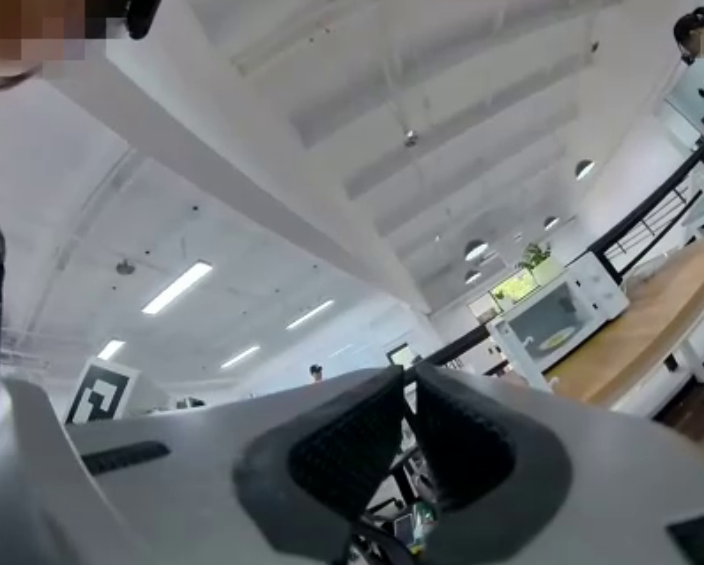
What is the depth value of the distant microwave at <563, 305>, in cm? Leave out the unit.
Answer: 81.5
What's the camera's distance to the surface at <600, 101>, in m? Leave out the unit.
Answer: 2.884
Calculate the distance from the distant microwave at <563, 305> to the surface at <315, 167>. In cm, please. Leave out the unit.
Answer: 287.6
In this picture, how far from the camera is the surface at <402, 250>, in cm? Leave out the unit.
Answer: 526.4
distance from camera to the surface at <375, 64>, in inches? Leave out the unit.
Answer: 85.5
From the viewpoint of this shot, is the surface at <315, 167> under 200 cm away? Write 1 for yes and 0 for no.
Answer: 0
